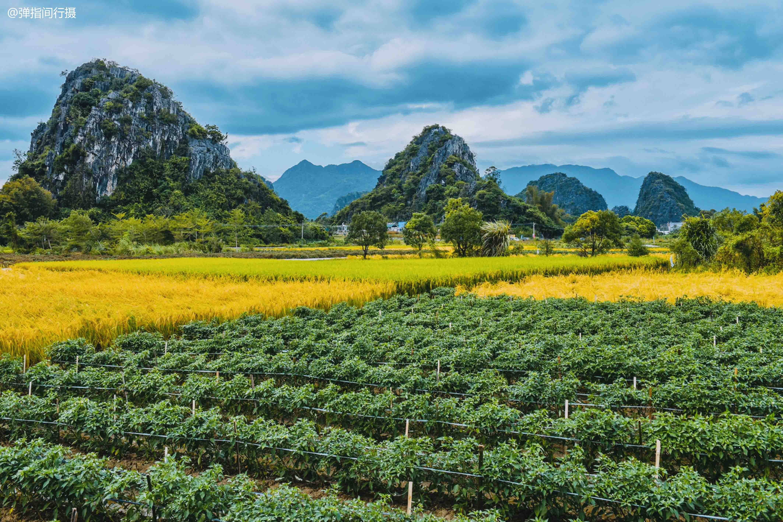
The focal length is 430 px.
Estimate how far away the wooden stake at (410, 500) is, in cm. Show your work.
Endpoints: (410, 480), (408, 515)
Real size ≈ 35.8 cm
Size in the image = √((410 − 408)² + (515 − 480)²) = 35 px
Depth = focal length × real size ÷ size in the image = 430 × 35.8 ÷ 35 = 439.8 cm
